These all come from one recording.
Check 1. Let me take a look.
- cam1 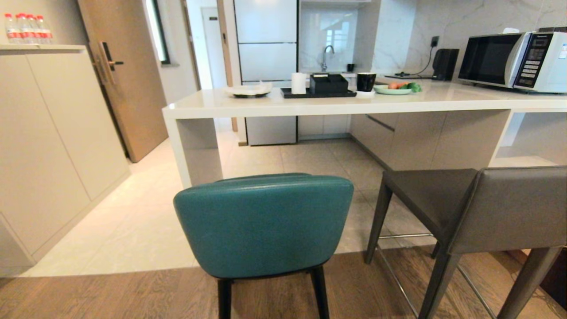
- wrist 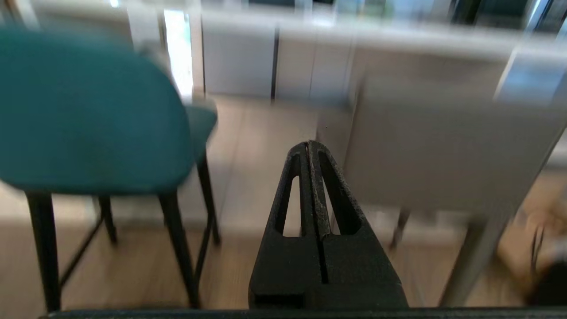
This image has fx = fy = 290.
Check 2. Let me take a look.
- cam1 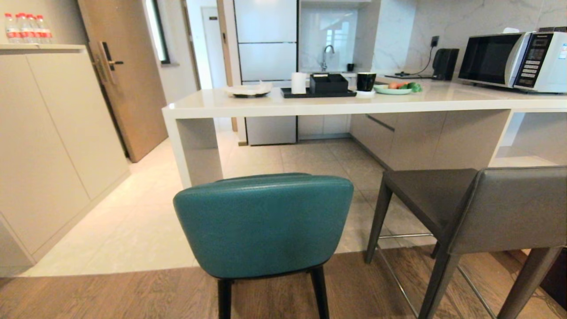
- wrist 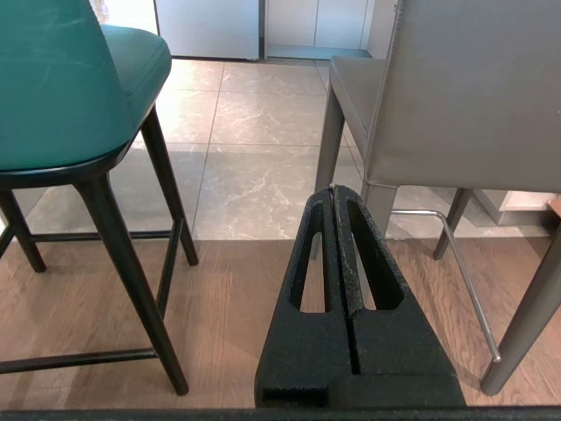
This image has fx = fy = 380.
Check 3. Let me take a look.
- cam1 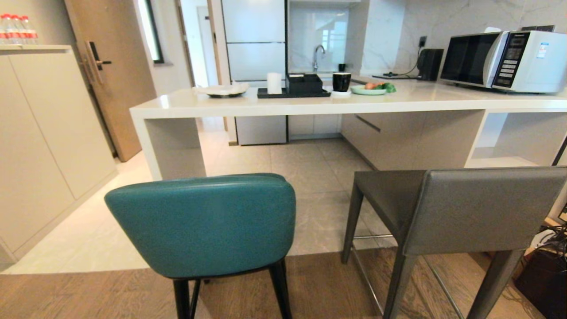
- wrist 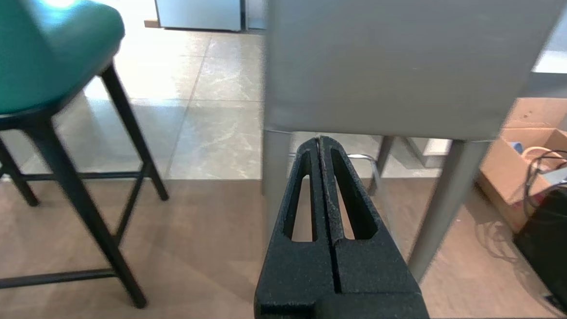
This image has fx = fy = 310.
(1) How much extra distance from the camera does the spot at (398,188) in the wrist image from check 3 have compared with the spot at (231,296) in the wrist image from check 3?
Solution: Around 13.7 in deeper.
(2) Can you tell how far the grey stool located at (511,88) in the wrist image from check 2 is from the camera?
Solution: The grey stool located at (511,88) in the wrist image from check 2 sits about 15.5 in away.
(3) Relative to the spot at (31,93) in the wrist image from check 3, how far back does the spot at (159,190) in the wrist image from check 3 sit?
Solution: The gap is 22.6 in.
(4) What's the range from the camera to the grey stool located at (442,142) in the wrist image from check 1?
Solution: 20.0 in or so.
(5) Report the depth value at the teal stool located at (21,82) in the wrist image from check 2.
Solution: Its depth is about 14.3 in.
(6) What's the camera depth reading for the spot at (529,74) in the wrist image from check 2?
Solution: It's about 15.1 in away.
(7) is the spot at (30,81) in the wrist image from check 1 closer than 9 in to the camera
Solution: no
